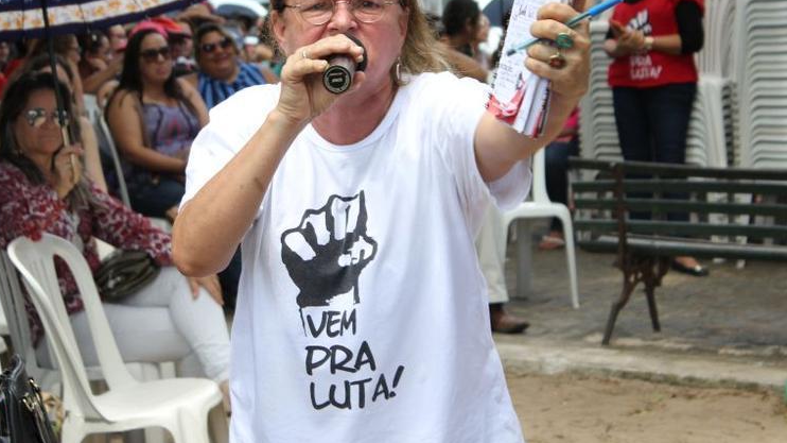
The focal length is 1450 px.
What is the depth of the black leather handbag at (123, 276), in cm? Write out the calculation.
Edges: (100, 296), (155, 260)
Physical size: about 24.5 cm
Size in pixels = sqrt((155 - 100)^2 + (296 - 260)^2) = 66 px
Depth = focal length * physical size / size in pixels = 1450 * 24.5 / 66 = 538.3 cm
